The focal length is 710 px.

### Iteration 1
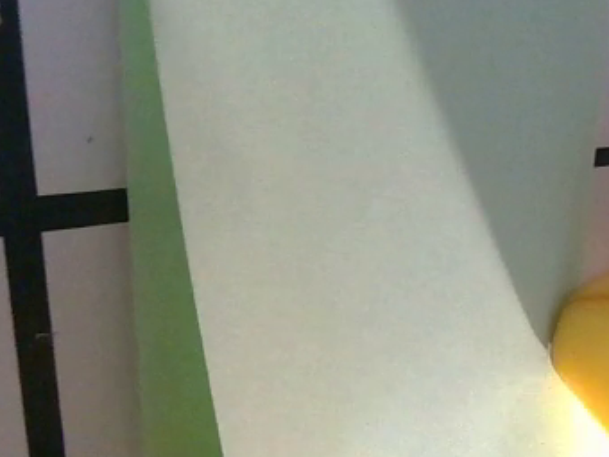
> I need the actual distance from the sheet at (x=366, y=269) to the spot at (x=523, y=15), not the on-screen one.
About 5.4 cm, straight-line.

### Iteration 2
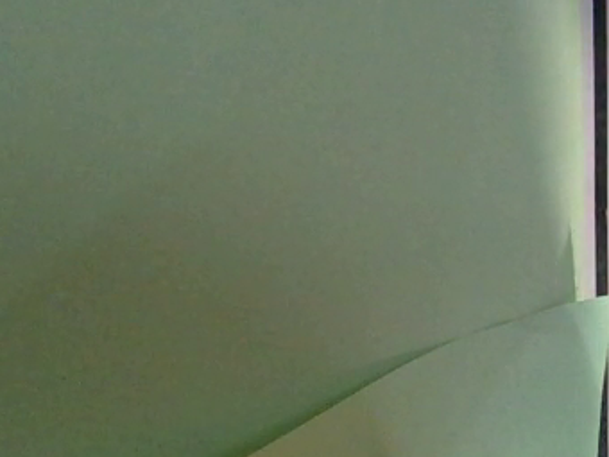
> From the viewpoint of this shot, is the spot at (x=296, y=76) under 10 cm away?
Yes

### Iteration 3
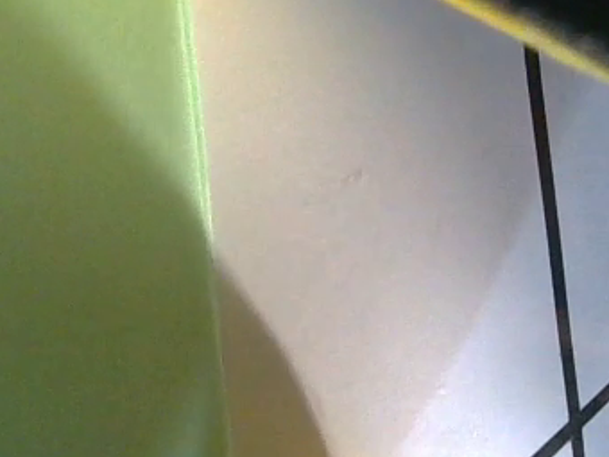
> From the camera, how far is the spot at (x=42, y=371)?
Somewhere near 6.7 cm.
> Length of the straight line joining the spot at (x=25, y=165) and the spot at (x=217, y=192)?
Close to 1.9 cm.
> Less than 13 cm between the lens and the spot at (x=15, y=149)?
Yes
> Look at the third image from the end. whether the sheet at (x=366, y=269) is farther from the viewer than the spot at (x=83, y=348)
Yes
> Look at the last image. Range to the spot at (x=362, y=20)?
Approximately 8.8 cm.
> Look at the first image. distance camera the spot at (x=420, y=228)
It's 11.5 cm away.
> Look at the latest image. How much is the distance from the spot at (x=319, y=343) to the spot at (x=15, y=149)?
About 4.1 cm apart.
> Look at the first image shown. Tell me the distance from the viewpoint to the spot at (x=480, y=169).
The camera is 12.2 cm from the spot at (x=480, y=169).
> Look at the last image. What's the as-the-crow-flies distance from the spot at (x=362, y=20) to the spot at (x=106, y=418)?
About 5.4 cm.
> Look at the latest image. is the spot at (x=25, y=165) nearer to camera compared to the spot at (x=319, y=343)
Yes
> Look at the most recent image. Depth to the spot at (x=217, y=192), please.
It's about 7.7 cm away.
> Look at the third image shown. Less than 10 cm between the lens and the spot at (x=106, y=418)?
Yes
